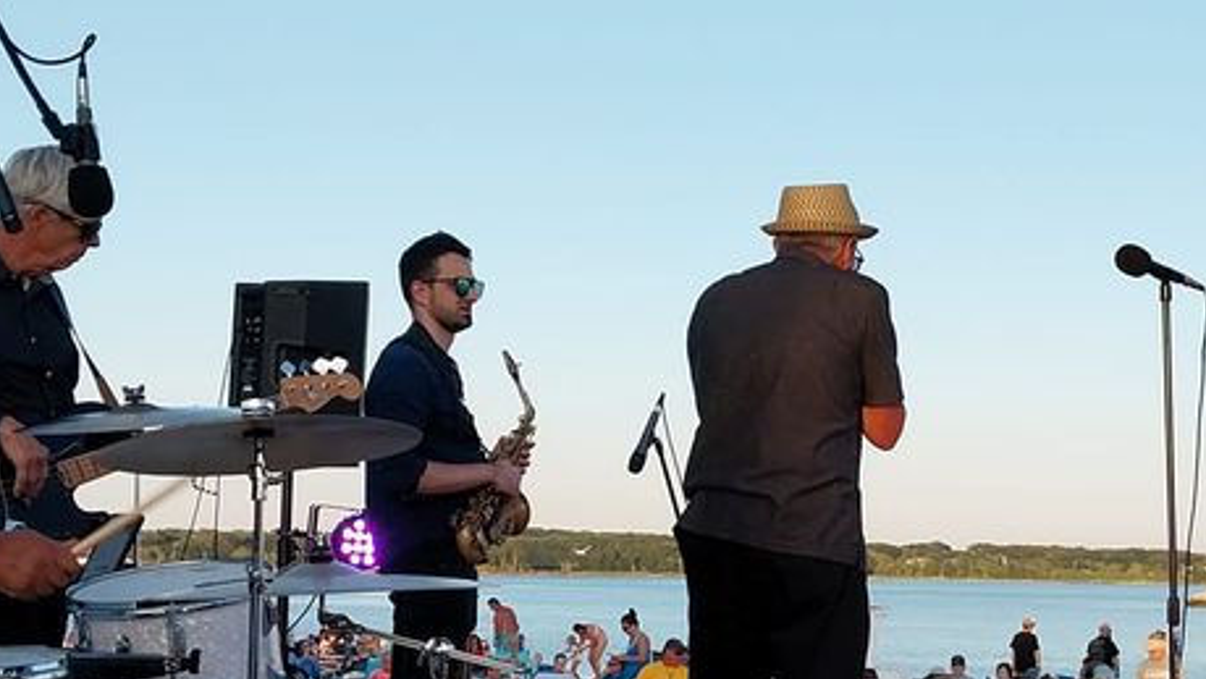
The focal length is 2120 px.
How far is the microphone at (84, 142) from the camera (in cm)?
408.6
